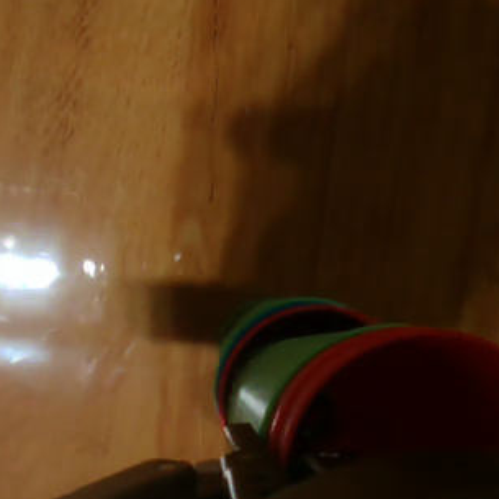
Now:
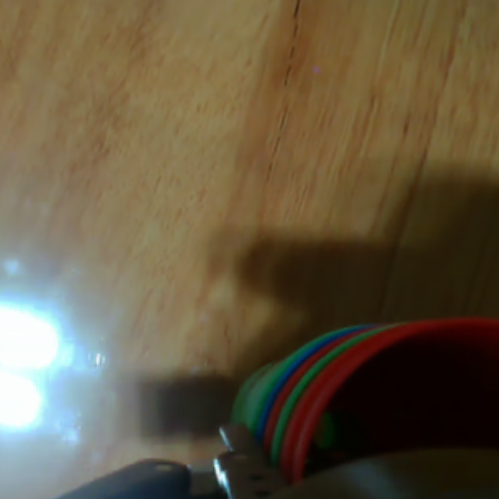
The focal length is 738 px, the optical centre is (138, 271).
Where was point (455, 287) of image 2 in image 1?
[380, 197]
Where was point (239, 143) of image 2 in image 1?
[182, 106]
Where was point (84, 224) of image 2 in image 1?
[63, 198]
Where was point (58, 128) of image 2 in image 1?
[26, 119]
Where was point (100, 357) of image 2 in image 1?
[97, 301]
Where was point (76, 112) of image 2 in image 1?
[39, 102]
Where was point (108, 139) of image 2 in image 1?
[71, 122]
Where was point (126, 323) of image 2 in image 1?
[113, 274]
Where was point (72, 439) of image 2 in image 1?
[85, 375]
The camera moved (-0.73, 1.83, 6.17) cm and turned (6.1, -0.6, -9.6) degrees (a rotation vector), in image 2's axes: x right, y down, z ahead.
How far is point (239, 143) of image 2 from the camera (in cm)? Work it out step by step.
Same point in image 1: (182, 106)
Lens distortion: small
With the camera's turn undone = (182, 106) rotated by (-6.1, 0.6, 9.6) degrees = (209, 196)
Disparity in y = 196 - 143 = 53 px
Pixels from centre = 196 - 271 = -75 px
Depth = (focal length * move down - pixels from centre * move ahead) / disparity = (738 * 1.83 - (-75) * 6.17) / 53 = (1350.54 - (-462.75)) / 53 = 1813.29 / 53 = 34.2 cm
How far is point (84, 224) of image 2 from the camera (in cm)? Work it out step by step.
Same point in image 1: (63, 198)
Lens distortion: small
With the camera's turn undone = (63, 198) rotated by (-6.1, 0.6, 9.6) degrees = (78, 266)
Disparity in y = 266 - 224 = 42 px
Pixels from centre = 266 - 271 = -5 px
Depth = (focal length * move down - pixels from centre * move ahead) / disparity = (738 * 1.83 - (-5) * 6.17) / 42 = (1350.54 - (-30.85)) / 42 = 1381.39 / 42 = 32.9 cm
